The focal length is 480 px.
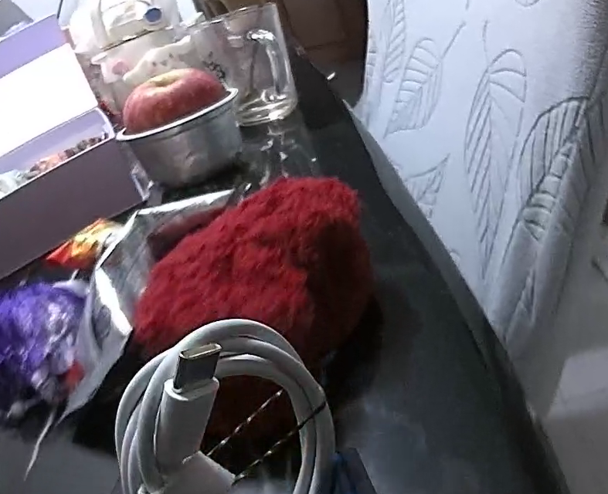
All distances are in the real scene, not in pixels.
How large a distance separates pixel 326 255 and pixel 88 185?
241 mm

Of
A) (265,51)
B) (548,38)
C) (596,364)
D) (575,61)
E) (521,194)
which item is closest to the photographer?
(575,61)

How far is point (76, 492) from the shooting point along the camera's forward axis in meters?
0.142

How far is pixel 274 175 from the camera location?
1.086ft

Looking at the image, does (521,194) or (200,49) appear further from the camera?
(200,49)

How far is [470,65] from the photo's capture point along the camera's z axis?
1.228 ft

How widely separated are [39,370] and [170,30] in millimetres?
468

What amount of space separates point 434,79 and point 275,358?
411 millimetres

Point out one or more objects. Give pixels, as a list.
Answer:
- coiled white cable (216, 448)

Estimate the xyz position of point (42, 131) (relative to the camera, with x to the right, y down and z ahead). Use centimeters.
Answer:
(-29.4, -14.6, 48.3)

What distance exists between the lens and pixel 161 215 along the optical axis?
200 millimetres

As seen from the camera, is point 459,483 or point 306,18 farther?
point 306,18

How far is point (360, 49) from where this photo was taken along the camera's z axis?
150.48 inches

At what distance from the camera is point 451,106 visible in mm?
402

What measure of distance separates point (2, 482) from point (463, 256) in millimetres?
353

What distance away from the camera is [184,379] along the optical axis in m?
0.077

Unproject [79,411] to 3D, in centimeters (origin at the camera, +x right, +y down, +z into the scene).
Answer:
(-9.5, 6.8, 17.8)

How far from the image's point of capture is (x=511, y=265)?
31.8 cm
